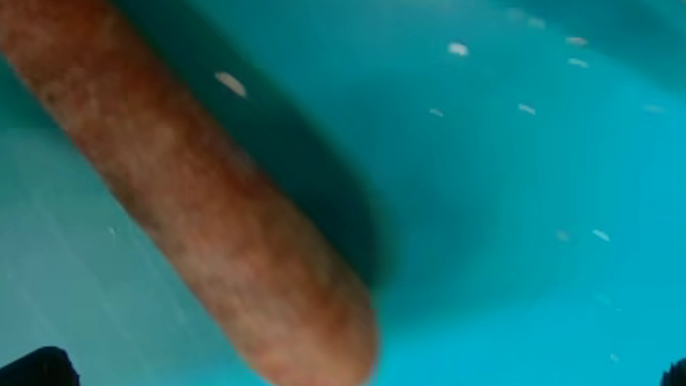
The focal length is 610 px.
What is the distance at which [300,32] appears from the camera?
0.377ft

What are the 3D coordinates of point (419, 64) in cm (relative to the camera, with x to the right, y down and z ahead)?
(1.6, -2.6, 12.2)

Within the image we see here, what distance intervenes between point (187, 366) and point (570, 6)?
0.379ft

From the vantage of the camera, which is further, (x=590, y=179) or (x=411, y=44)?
(x=590, y=179)

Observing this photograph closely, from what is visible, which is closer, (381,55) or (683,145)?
(381,55)

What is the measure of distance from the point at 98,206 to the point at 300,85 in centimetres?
4.6

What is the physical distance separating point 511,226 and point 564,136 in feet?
0.082

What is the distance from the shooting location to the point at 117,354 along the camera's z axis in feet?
0.461

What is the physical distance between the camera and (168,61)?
0.113 m

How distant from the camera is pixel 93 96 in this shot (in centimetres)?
9.3

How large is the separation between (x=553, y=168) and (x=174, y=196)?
3.41 inches

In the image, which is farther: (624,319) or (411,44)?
(624,319)

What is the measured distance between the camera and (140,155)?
0.316 ft

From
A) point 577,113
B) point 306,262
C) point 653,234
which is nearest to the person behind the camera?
point 306,262

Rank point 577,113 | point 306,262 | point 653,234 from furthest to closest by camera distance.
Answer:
point 653,234, point 577,113, point 306,262

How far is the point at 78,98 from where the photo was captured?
0.093m

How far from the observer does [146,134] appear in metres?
0.096

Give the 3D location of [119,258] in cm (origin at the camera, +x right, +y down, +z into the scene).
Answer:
(-4.6, 1.4, 13.0)

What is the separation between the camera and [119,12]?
0.322 feet

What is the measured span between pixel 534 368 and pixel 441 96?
8.8cm

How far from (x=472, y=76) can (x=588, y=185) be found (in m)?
0.044

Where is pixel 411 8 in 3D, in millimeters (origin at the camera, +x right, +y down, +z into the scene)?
(13, -36, 117)

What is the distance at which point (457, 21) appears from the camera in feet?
0.392
